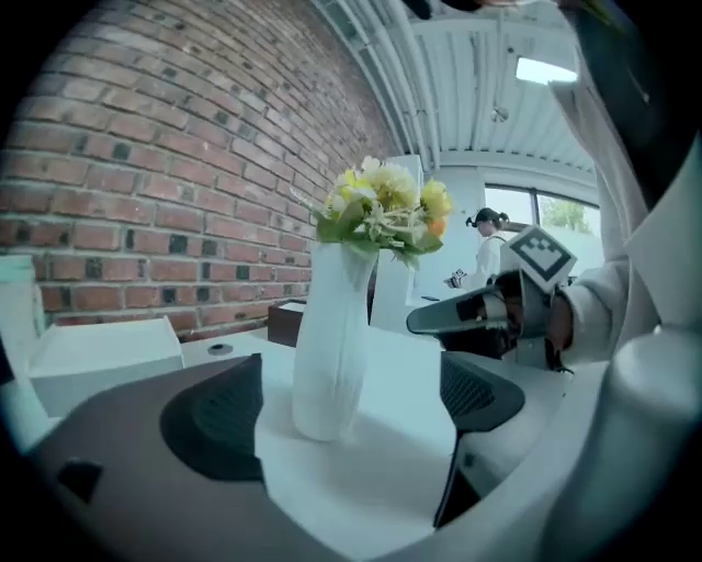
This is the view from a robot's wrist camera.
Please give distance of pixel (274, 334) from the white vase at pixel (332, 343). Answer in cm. 32.8 centimetres.
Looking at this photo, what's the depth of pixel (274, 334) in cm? 40.7 centimetres.
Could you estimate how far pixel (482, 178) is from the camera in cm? 188.0 centimetres.
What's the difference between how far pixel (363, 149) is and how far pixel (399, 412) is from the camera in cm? 73.9 centimetres.
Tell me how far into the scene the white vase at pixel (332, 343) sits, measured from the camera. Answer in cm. 15.1 centimetres.
